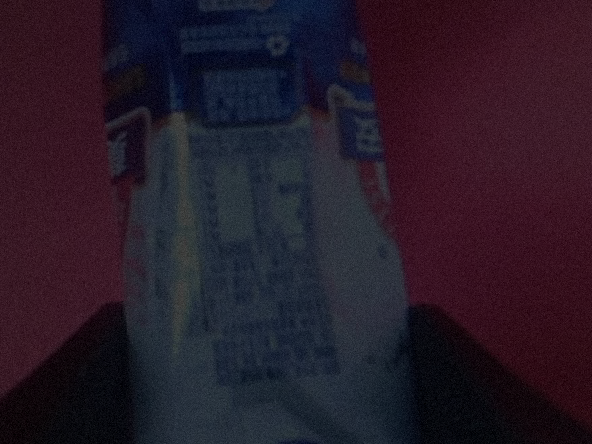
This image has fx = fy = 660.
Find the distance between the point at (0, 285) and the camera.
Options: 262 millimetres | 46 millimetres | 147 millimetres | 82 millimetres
147 millimetres
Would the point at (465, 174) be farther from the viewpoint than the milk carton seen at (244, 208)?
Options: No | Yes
Yes
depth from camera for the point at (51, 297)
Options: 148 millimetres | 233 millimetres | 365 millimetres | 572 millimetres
148 millimetres
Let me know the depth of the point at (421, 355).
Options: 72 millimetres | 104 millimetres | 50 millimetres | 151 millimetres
104 millimetres
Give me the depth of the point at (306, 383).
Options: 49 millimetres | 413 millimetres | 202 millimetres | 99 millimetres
99 millimetres
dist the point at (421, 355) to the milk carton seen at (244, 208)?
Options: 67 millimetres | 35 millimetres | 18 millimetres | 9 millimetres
35 millimetres
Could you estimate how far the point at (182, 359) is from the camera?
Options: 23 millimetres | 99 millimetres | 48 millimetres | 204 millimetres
99 millimetres
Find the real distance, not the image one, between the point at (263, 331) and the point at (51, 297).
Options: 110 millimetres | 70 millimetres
70 millimetres
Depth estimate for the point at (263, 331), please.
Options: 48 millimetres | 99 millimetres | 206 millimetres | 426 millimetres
99 millimetres
